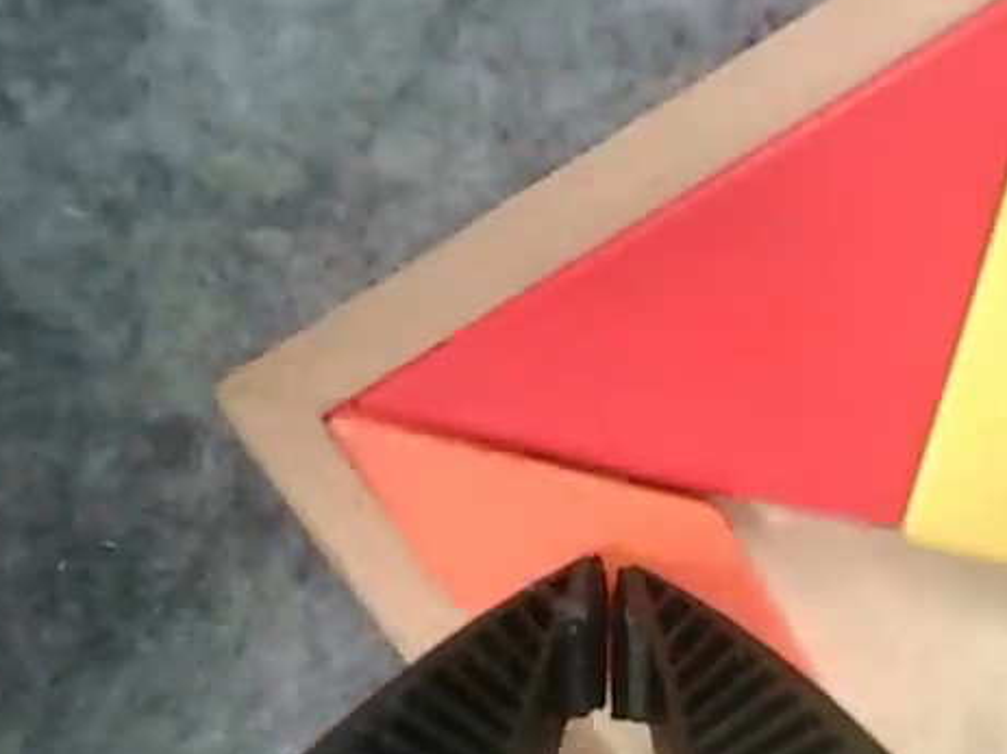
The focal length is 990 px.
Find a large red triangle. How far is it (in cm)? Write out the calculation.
Pixel: (753, 346)
Opposite edges: (707, 182), (904, 502)
Size in the image = sqrt((904 - 707)^2 + (502 - 182)^2) = 376 px
Physical size ≈ 4.5 cm
Distance from the camera = focal length * physical size / size in the image = 990 * 4.5 / 376 = 11.8 cm
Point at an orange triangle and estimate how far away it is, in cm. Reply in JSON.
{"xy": [492, 520], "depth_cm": 12.1}
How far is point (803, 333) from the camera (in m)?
0.117
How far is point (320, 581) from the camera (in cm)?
13.0
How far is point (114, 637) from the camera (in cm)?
13.0
